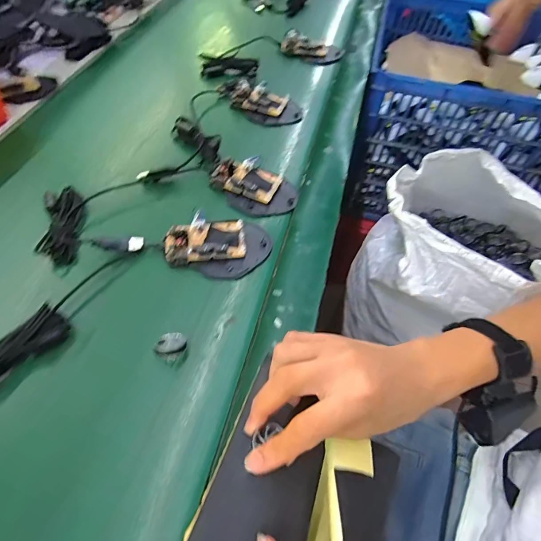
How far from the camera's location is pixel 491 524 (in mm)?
340

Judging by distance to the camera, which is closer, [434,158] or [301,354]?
[301,354]

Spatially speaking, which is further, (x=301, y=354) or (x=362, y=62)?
(x=362, y=62)

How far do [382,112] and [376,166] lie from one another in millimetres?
123

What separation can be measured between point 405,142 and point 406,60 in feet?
0.919

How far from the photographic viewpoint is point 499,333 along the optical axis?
302mm

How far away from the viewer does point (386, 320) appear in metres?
0.542

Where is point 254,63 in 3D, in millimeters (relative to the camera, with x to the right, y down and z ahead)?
(-25, -325, 543)

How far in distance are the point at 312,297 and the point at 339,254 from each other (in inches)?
29.43

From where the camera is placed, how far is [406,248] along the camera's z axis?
0.450 m

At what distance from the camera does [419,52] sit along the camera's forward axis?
0.898m

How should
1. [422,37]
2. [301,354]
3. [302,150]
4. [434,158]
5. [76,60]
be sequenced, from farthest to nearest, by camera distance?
[422,37] → [76,60] → [434,158] → [302,150] → [301,354]

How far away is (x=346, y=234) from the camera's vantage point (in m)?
1.025

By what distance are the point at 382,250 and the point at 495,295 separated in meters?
0.176

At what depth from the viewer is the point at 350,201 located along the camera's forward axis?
0.971 m

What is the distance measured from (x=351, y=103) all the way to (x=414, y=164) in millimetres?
383

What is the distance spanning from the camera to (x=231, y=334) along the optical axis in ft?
1.013

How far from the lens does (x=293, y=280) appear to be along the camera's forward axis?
0.340 metres

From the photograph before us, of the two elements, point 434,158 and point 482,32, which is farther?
point 482,32

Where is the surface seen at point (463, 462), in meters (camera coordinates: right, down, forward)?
(0.217, 0.216, 0.387)

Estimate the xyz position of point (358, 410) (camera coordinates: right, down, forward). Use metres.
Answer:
(0.059, 0.093, 0.229)

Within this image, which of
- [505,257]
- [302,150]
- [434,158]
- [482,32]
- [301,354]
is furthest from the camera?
[482,32]

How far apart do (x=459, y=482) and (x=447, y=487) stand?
14 millimetres
